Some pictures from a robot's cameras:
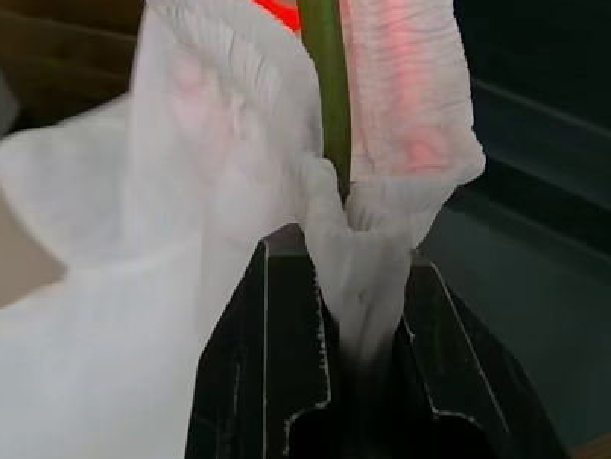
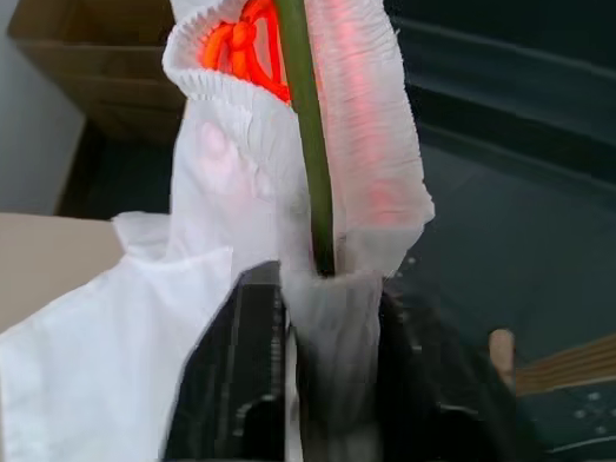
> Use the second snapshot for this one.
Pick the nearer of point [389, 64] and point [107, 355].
Point [389, 64]
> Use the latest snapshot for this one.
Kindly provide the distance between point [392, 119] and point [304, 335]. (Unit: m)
Roughly 0.047 metres
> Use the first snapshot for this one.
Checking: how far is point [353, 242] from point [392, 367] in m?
Roughly 0.014 metres
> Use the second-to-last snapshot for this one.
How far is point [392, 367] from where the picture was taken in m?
Roughly 0.067 metres
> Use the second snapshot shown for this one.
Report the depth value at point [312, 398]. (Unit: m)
Roughly 0.066 metres
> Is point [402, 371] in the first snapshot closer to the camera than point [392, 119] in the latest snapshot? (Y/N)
Y
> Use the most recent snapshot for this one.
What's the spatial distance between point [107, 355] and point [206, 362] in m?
Roughly 0.278 metres
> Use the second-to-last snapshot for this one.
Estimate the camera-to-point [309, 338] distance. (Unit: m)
Roughly 0.063 metres
